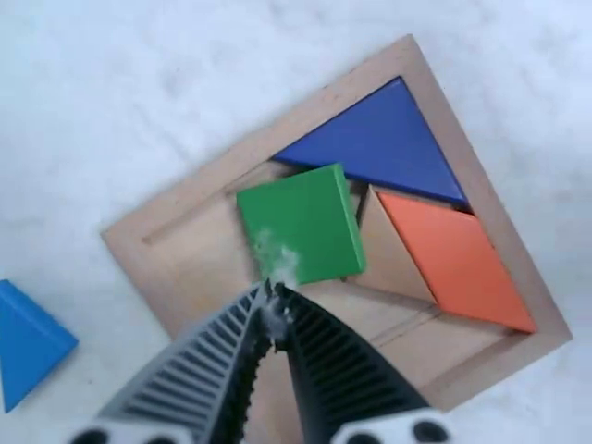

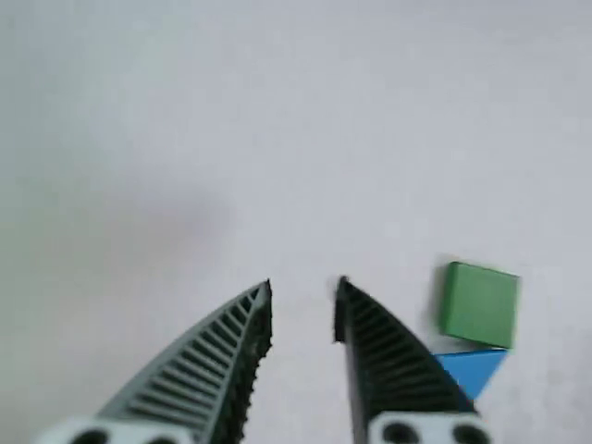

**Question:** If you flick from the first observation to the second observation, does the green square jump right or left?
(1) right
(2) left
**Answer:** 1

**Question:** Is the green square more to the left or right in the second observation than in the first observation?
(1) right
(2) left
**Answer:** 1

